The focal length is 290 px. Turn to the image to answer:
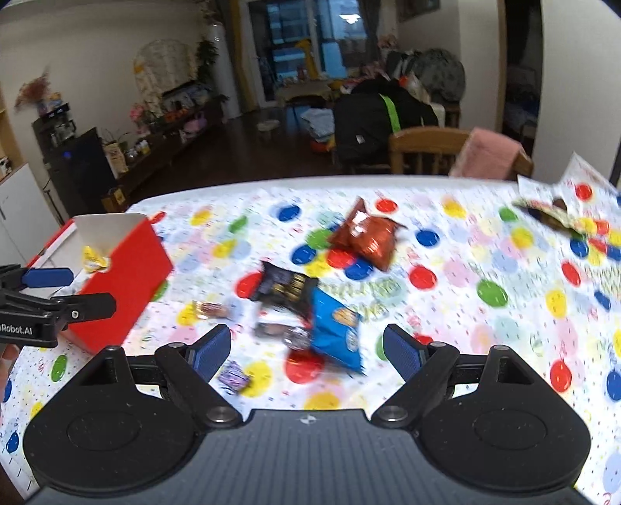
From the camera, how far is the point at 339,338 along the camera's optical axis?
0.271m

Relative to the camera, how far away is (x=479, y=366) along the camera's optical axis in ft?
0.258

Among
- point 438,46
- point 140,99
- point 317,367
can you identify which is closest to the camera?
point 317,367

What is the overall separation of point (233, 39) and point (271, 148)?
8.691 ft

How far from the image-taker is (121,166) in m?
2.179

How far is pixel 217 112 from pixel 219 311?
171.19 inches

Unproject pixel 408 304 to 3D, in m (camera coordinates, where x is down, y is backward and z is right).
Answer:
(0.055, -0.336, 0.124)

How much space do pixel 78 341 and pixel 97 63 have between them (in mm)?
3141

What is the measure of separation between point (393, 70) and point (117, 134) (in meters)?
3.258

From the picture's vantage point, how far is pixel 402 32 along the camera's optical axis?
9.515ft

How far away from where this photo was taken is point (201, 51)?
10.971 ft

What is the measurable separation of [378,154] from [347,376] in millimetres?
1770

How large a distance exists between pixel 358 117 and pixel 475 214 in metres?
1.464

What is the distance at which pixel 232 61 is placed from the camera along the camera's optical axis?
3.804m

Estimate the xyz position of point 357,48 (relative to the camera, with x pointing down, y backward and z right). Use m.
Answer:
(-3.297, -3.619, 0.793)

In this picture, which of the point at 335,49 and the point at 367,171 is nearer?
the point at 367,171

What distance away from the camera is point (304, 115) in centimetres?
244.9

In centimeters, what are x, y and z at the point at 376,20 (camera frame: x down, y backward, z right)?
(-363.2, -321.8, 106.2)

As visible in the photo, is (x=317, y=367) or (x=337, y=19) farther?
(x=337, y=19)

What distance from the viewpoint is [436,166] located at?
2.606 feet

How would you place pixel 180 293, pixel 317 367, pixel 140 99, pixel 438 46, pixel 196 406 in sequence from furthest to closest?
pixel 140 99, pixel 438 46, pixel 180 293, pixel 317 367, pixel 196 406

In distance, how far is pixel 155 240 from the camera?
40.8 cm

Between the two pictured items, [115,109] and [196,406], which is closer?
[196,406]
